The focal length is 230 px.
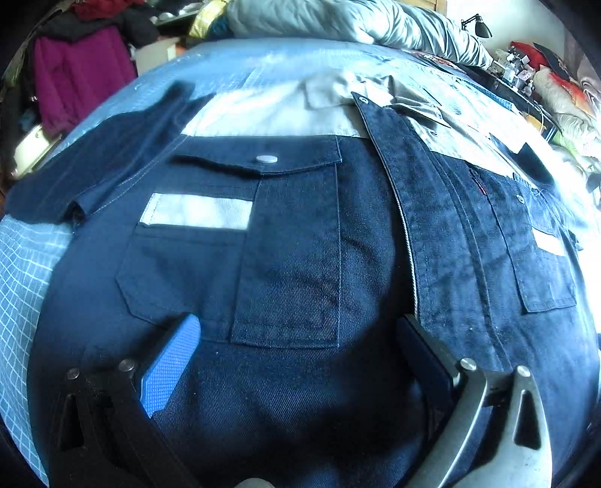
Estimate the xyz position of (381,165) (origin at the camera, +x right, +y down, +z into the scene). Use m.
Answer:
(0.066, -0.070, 0.168)

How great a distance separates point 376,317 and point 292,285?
4.6 centimetres

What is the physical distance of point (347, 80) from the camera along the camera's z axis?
10.18 inches

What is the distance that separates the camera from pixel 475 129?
25.9 cm

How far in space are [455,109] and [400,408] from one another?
0.475 meters

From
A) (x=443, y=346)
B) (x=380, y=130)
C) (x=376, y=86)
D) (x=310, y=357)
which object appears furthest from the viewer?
(x=376, y=86)

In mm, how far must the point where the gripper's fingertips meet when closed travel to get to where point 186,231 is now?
85

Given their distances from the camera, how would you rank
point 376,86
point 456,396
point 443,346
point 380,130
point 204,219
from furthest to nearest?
point 376,86 > point 380,130 > point 204,219 > point 443,346 > point 456,396

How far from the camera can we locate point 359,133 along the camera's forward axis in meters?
0.194

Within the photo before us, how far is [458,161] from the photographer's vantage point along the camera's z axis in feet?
0.626

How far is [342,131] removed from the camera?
19.5 cm

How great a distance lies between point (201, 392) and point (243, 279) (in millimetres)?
63

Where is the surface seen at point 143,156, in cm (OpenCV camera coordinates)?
(-14.6, -9.1, 17.0)

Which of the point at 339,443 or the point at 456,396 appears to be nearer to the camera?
the point at 456,396

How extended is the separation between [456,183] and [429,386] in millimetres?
173

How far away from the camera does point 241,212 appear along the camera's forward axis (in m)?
0.142

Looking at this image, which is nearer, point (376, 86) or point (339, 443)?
point (339, 443)

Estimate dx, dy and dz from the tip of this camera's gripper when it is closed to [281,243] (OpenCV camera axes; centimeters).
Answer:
(-0.9, -4.0, 0.0)

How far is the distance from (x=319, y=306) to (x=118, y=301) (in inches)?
4.62

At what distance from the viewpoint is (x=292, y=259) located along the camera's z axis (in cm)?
12.6

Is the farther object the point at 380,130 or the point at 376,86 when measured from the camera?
the point at 376,86

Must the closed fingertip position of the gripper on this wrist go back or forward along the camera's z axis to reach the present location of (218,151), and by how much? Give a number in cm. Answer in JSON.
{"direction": "forward", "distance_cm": 4.4}

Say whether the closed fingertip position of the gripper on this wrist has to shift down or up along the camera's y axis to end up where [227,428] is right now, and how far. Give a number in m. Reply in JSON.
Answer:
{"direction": "down", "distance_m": 0.045}

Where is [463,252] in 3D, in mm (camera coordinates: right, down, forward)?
(109, 0, 126)

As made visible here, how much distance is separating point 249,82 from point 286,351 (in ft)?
1.243

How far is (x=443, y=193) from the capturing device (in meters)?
0.151

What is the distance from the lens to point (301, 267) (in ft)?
0.405
